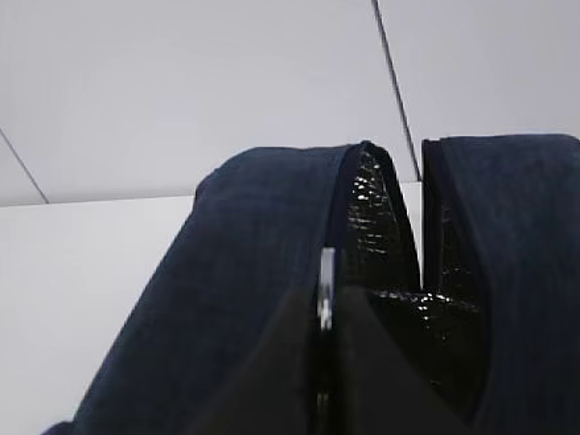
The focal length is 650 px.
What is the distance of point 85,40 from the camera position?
530 mm

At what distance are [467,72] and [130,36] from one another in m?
0.261

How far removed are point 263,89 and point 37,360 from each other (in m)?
0.264

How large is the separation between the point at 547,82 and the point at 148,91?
314 millimetres

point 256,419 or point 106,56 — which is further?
point 106,56

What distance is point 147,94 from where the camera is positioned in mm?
548

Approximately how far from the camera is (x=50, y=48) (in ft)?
1.803

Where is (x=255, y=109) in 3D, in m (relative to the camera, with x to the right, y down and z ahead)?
(-0.027, -0.087, 0.519)

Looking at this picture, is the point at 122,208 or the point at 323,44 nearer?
the point at 323,44

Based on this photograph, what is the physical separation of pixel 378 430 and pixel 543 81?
0.397 m

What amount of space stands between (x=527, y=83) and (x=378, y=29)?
4.21 inches

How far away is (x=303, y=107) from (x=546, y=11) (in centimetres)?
19.0

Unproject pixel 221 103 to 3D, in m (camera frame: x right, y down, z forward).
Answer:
(-0.056, -0.092, 0.528)

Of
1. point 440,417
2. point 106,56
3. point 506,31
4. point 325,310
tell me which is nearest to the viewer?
point 440,417

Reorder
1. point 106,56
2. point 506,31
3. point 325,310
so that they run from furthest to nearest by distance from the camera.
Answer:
point 106,56, point 506,31, point 325,310

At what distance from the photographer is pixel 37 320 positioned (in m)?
0.541

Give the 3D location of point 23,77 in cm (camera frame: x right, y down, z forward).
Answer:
(-23.4, -12.4, 58.5)

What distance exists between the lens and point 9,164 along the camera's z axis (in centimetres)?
68.0

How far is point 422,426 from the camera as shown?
0.076m

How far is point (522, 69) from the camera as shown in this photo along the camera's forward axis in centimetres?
42.0

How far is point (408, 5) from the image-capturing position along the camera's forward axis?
0.417 meters

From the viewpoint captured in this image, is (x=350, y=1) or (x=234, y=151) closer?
(x=350, y=1)

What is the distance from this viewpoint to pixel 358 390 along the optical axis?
0.085 meters
